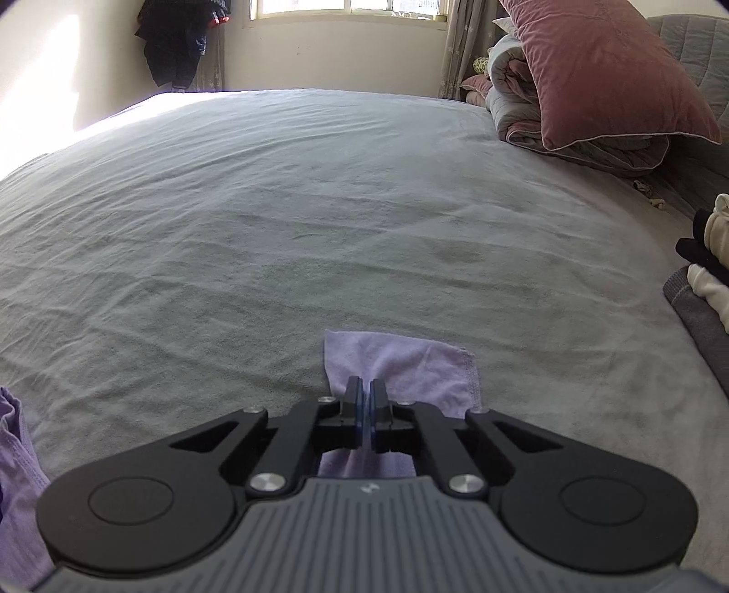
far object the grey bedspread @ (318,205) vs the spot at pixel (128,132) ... The spot at pixel (128,132).
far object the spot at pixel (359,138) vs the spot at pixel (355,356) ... The spot at pixel (359,138).
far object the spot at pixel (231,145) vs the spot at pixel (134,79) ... The spot at pixel (134,79).
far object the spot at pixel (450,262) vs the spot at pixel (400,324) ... The spot at pixel (450,262).
